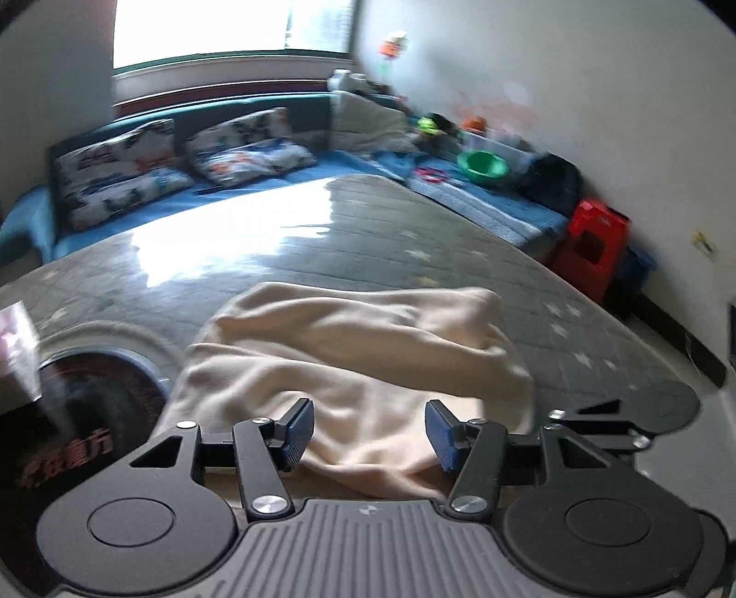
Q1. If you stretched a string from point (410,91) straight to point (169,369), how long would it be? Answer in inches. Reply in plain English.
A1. Roughly 105.1in.

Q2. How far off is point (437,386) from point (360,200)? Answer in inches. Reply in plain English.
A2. approx 14.8in

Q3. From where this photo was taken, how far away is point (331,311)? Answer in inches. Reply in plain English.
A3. Point (331,311) sits about 10.5in away.

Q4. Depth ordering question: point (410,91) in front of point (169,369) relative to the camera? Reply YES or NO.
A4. NO

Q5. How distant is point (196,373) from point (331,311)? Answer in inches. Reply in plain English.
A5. That's roughly 4.5in.

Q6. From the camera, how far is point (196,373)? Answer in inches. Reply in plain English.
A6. 8.3in from the camera.

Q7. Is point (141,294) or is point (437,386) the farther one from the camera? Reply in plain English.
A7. Point (141,294) is more distant.

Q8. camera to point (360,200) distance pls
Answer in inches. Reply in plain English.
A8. Its depth is about 20.4in.

